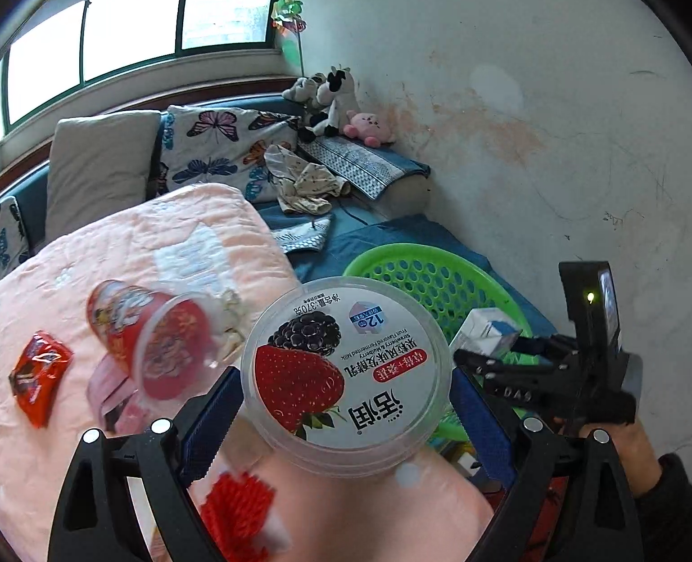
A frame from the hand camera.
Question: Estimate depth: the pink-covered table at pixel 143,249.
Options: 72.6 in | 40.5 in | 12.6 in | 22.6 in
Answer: 12.6 in

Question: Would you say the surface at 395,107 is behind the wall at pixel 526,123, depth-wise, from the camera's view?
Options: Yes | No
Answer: Yes

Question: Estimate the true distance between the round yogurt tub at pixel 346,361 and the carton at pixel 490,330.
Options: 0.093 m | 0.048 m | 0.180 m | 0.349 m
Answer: 0.180 m

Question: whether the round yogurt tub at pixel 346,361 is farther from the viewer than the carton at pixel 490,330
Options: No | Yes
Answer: No

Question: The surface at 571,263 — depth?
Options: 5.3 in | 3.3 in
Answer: 5.3 in

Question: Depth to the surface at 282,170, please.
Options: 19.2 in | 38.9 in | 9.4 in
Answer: 38.9 in

